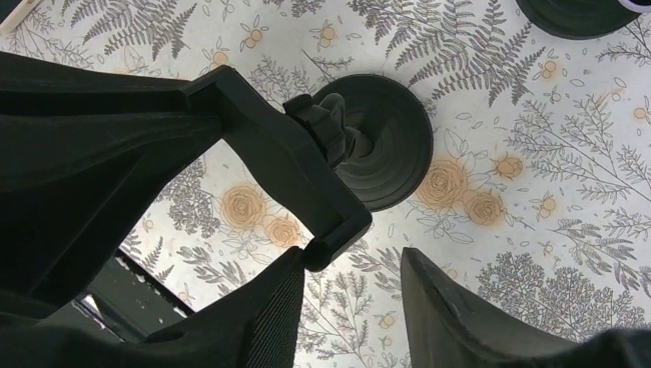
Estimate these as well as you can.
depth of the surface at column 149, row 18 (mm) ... 385
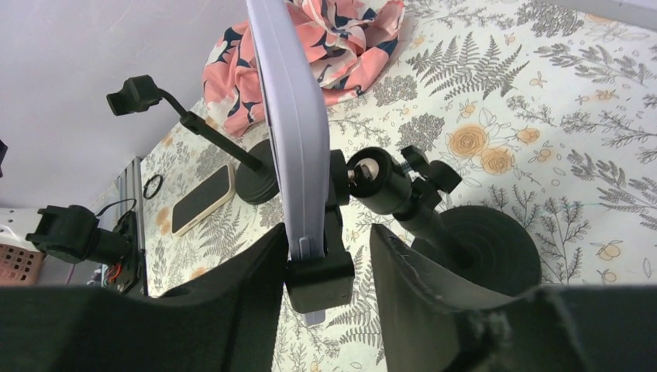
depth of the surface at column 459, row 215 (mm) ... 319
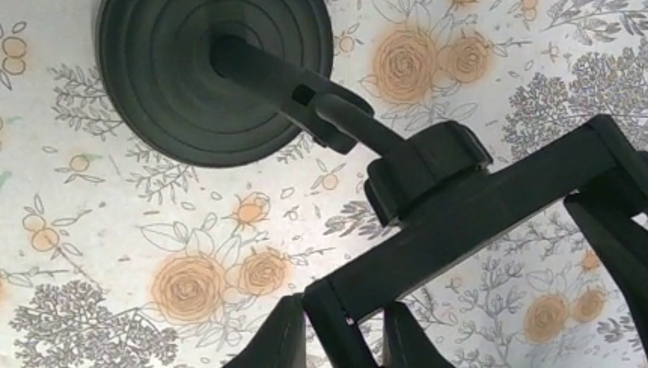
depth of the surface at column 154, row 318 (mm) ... 354
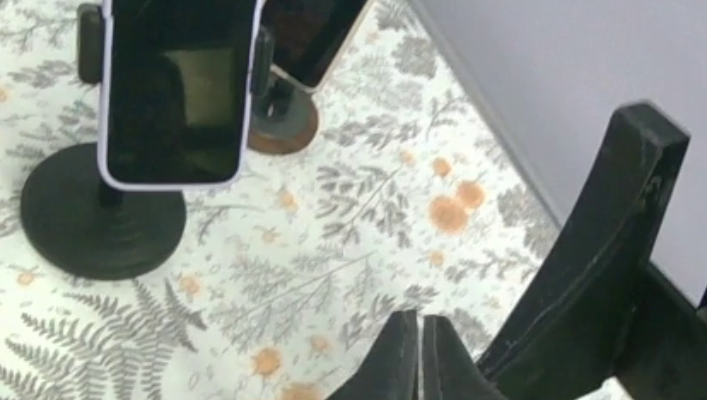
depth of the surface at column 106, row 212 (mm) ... 548
